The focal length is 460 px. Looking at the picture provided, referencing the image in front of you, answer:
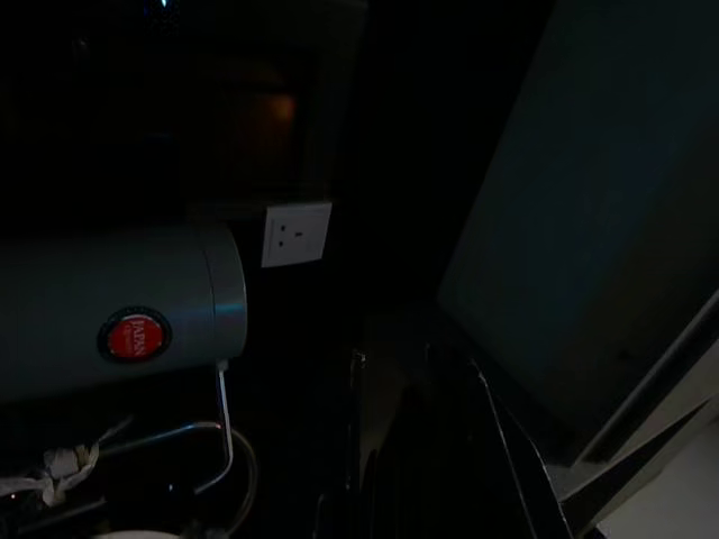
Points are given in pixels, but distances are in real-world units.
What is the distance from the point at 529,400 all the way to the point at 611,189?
305 millimetres

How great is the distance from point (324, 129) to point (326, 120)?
0.010 m

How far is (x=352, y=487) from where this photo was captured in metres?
0.082

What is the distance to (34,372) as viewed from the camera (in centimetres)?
31.8

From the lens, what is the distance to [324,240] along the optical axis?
0.583 m

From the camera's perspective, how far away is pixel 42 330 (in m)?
0.309

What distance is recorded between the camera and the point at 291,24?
0.414m

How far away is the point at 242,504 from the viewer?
0.600 meters

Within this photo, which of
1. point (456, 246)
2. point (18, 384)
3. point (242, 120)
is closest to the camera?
point (18, 384)

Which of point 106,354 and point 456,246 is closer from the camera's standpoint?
point 106,354

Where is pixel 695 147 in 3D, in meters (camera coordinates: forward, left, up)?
(0.436, -0.326, 0.117)

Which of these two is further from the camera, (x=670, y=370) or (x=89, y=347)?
(x=670, y=370)

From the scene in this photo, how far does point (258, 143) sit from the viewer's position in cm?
46.6

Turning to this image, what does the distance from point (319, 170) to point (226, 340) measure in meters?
0.230

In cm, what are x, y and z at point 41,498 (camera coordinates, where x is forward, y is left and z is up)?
(45.6, 32.0, -23.2)

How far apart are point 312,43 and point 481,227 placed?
37.6 cm

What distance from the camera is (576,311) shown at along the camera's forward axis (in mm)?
568

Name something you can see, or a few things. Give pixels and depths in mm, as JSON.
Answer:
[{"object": "grey flask", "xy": [123, 302], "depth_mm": 332}]
